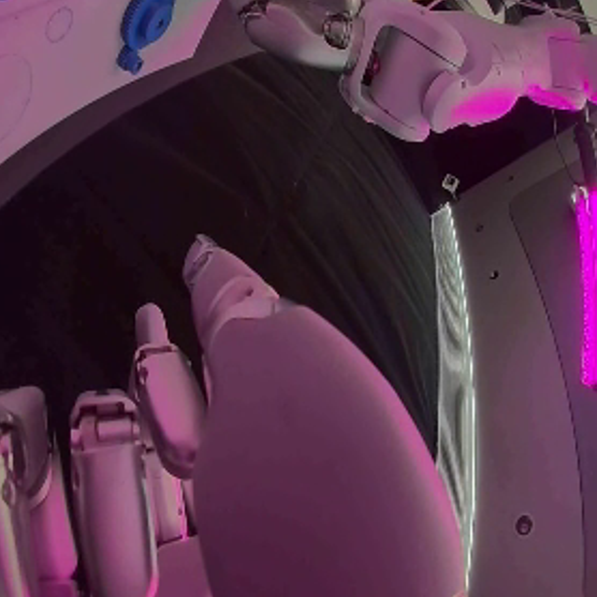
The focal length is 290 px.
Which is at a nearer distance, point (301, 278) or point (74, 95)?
point (74, 95)

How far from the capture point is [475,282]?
83.72 inches

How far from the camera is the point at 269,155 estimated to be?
119.5 cm

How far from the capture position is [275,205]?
112.4 cm

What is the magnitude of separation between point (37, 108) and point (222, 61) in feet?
1.358

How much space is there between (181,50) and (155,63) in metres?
0.048

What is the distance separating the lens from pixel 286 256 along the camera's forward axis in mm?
1085

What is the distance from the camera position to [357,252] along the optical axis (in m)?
1.530

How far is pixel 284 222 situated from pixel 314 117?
2.947ft

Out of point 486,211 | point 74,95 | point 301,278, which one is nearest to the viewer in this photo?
point 74,95

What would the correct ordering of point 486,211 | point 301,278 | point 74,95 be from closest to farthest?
point 74,95 → point 301,278 → point 486,211

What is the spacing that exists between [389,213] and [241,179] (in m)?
1.444

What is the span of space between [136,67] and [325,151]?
60.58 inches

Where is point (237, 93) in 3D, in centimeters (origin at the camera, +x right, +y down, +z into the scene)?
(-23.3, -73.2, 117.0)

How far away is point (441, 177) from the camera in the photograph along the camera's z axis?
3068mm

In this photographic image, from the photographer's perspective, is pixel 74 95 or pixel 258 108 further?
pixel 258 108

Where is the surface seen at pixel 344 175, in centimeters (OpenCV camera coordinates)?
(29.1, -60.0, 174.4)

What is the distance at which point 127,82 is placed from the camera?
257 mm

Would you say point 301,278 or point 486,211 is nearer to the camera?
point 301,278

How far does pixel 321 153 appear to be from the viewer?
1.589 metres

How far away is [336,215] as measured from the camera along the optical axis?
147.9 cm

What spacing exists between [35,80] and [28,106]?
0.019 metres

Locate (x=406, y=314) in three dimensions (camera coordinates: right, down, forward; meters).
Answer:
(0.686, 0.065, 1.802)
